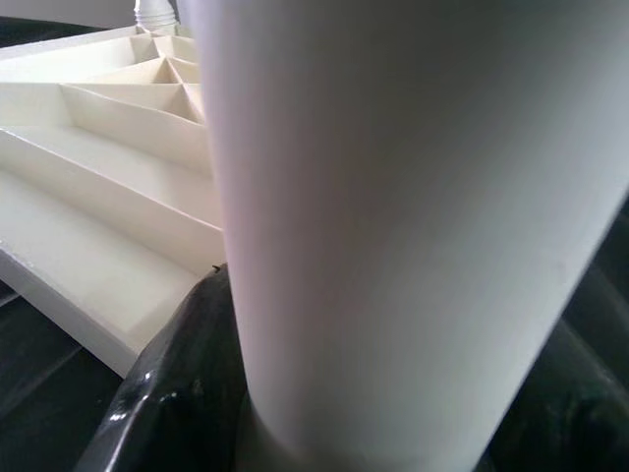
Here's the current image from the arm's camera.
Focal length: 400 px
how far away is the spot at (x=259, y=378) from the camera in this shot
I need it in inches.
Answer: Somewhere near 2.3 inches.
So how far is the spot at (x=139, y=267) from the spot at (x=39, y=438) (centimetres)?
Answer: That's roughly 6.0 centimetres.
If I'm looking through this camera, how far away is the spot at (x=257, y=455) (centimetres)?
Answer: Maybe 6.3 centimetres.
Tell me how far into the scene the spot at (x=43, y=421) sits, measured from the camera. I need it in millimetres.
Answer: Depth: 115 millimetres.
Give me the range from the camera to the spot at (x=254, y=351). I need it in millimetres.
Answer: Approximately 57 millimetres.
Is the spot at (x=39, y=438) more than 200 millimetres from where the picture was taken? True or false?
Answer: false
